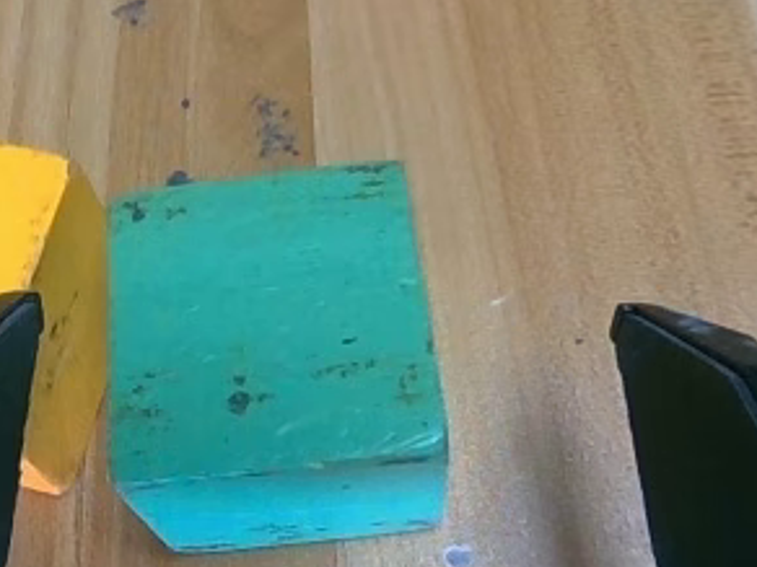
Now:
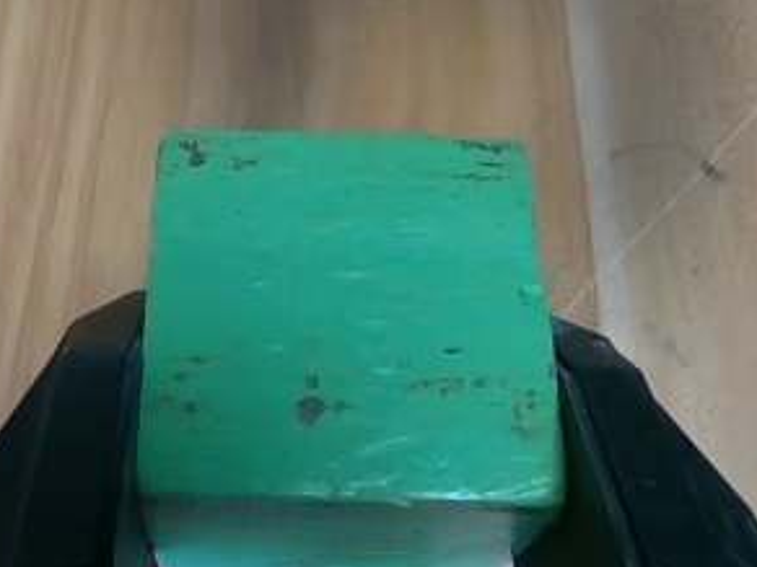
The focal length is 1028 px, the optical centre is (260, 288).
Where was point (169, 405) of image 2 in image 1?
moved
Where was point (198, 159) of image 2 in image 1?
moved
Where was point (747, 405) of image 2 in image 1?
out of view
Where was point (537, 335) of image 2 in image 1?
moved
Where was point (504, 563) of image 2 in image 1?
on the gripper
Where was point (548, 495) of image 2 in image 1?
on the gripper
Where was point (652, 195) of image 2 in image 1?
out of view
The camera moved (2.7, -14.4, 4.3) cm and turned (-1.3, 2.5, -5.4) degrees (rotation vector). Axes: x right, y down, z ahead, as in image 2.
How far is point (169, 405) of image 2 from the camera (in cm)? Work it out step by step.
Same point in image 1: it moved, so can't triangulate
Estimated depth ≈ 10.2 cm
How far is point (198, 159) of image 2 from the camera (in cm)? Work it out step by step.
Same point in image 1: it moved, so can't triangulate
Estimated depth ≈ 11.5 cm
